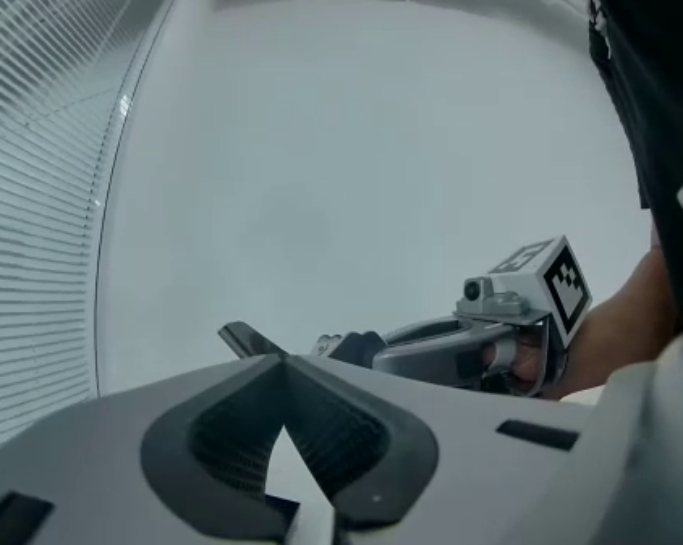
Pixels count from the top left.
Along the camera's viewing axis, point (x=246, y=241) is 75.1 cm out.
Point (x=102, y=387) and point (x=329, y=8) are 180.9 cm apart.
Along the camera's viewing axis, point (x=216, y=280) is 73.6 cm out.
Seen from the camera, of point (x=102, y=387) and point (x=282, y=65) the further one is point (x=282, y=65).
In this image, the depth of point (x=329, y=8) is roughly 80.7 cm.
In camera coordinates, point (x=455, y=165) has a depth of 84.1 cm.
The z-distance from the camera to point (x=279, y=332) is 76.9 cm.
